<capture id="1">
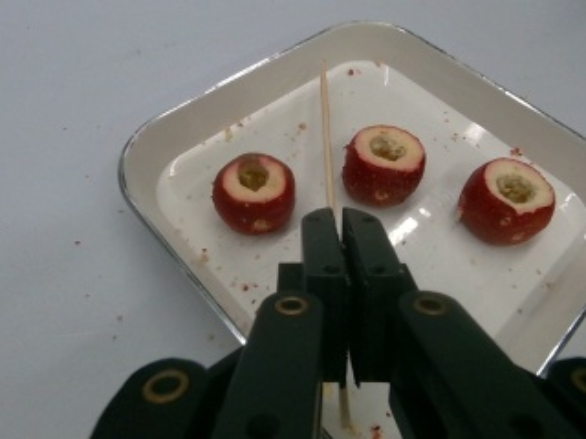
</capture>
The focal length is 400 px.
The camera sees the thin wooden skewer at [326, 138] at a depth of 17 centimeters.
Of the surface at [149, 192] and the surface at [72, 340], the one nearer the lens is the surface at [72, 340].
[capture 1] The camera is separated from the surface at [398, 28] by 19 centimeters.
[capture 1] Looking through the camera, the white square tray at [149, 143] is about 15 centimeters away.
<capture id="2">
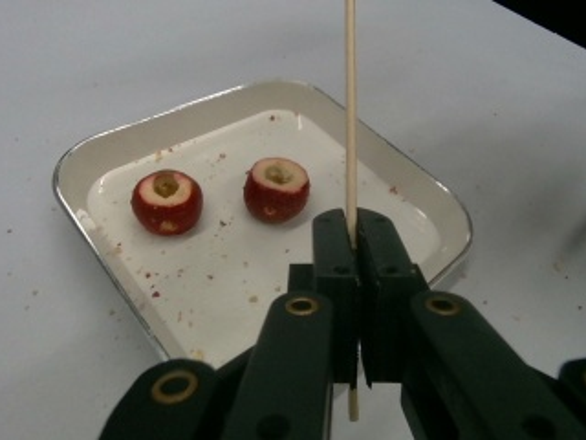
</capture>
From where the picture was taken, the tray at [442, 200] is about 20 centimeters away.
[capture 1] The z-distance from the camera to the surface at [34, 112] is 18 centimeters.
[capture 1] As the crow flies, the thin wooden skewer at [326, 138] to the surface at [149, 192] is 7 centimeters.
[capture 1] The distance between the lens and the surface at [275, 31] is 22 centimeters.
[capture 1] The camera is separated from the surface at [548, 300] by 14 centimeters.
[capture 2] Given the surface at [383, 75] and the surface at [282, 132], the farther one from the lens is the surface at [383, 75].
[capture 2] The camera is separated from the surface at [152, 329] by 15 centimeters.
